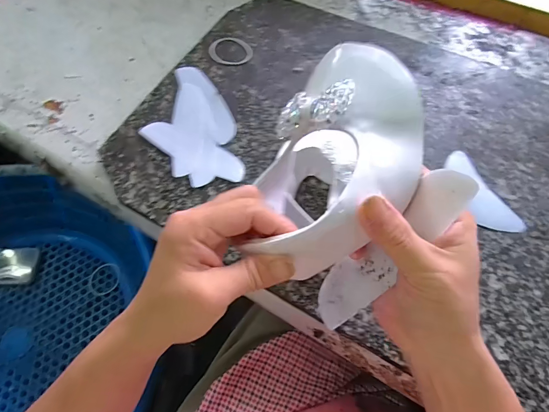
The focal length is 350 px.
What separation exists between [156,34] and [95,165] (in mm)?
230

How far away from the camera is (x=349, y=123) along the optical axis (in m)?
0.208

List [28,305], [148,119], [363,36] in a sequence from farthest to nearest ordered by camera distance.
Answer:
[28,305] → [363,36] → [148,119]

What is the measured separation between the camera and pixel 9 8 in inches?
21.54

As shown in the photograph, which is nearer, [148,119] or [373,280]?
[373,280]

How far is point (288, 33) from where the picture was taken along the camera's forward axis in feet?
1.572

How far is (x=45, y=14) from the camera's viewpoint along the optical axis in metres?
0.535

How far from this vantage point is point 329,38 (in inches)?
18.47

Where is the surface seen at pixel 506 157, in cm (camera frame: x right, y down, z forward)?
(25.3, -5.2, 38.5)

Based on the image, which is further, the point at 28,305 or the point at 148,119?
the point at 28,305

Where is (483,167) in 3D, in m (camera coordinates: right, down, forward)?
(0.227, -0.042, 0.381)

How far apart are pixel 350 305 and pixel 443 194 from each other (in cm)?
9.5

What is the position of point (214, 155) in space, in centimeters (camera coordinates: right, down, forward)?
(-6.9, -5.7, 39.4)

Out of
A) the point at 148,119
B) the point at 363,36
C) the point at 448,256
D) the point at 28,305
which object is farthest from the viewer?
the point at 28,305

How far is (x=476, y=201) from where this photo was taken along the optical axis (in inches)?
14.32

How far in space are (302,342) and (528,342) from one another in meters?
0.214

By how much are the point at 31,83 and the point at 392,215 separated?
0.527 meters

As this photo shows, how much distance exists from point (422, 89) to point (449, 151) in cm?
9.3

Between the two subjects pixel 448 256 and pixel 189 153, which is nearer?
pixel 448 256

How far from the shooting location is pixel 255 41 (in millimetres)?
475

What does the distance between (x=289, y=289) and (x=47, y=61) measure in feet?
1.533

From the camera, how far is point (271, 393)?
37.4 centimetres

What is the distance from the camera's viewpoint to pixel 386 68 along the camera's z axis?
21.2cm
